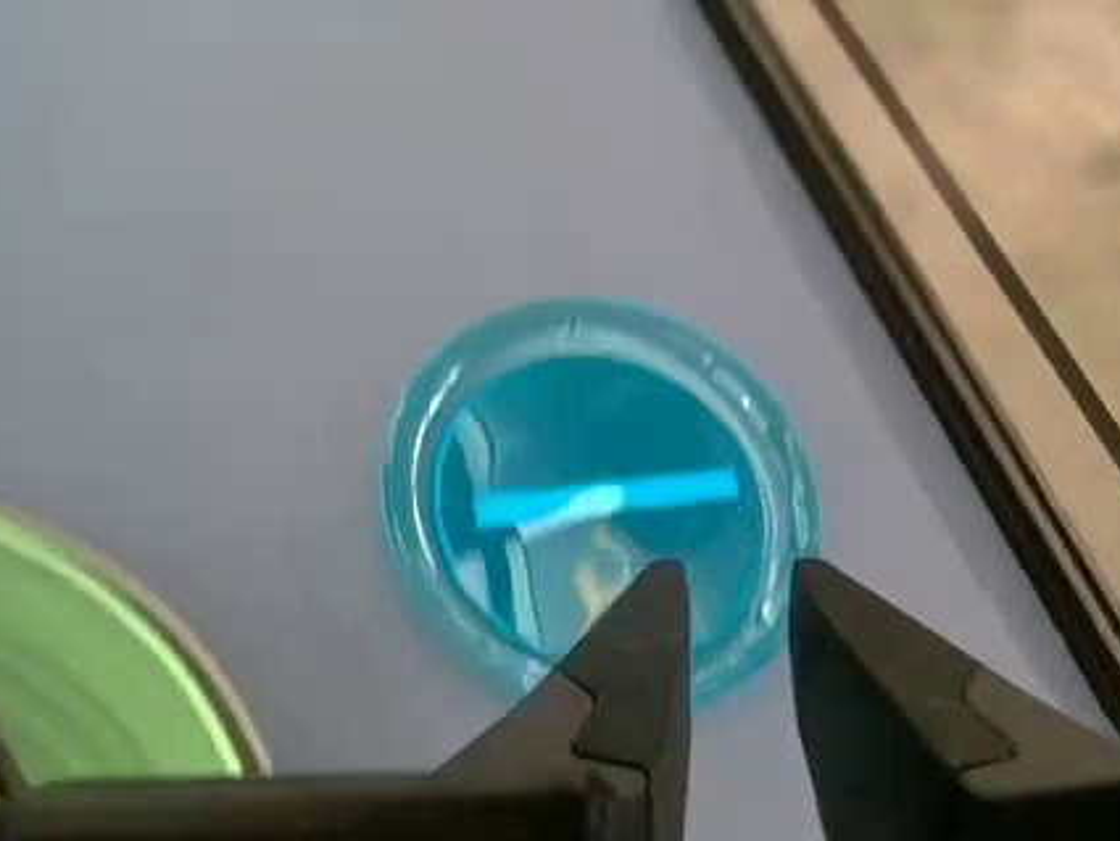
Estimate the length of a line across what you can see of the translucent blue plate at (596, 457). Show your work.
Actual size ~ 16.4 cm
Opposite edges: (382, 486), (817, 505)
Size in the image = sqrt((817 - 382)**2 + (505 - 486)**2) = 435 px
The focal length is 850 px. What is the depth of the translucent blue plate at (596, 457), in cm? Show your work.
Depth = focal length * actual size / size in the image = 850 * 16.4 / 435 = 32.0 cm
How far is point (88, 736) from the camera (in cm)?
21.0
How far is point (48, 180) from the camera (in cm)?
31.5
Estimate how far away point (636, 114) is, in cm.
43.4
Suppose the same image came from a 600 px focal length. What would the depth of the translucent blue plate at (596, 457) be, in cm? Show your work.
Depth = focal length * actual size / size in the image = 600 * 16.4 / 435 = 22.6 cm
